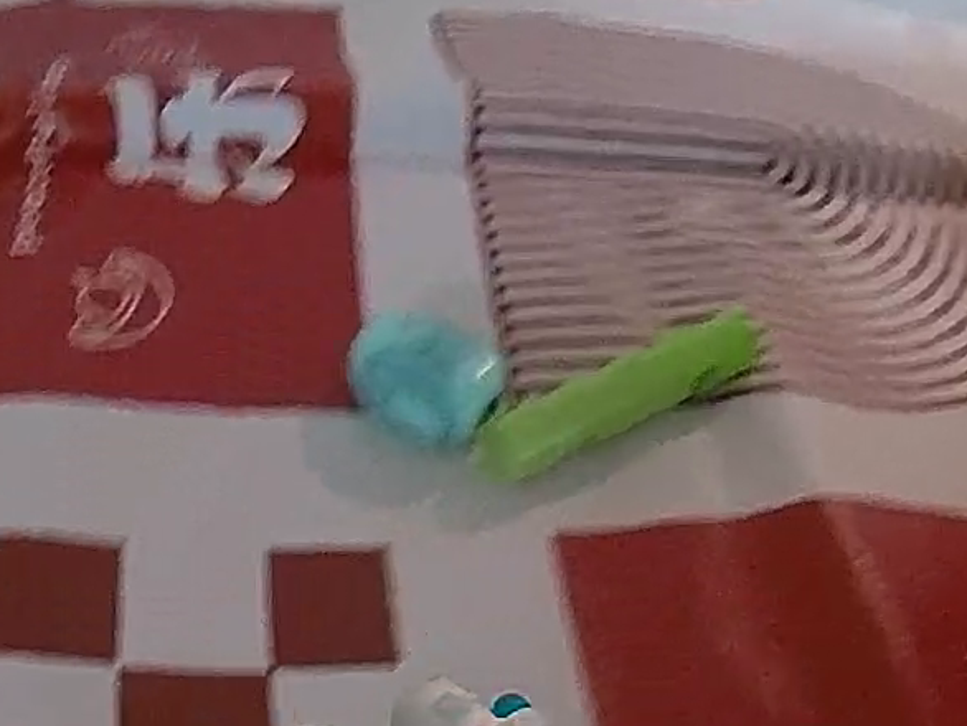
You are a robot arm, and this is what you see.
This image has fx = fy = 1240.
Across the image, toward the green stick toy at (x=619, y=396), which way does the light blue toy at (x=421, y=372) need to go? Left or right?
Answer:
Right
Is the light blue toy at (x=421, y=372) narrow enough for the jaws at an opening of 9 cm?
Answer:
Yes
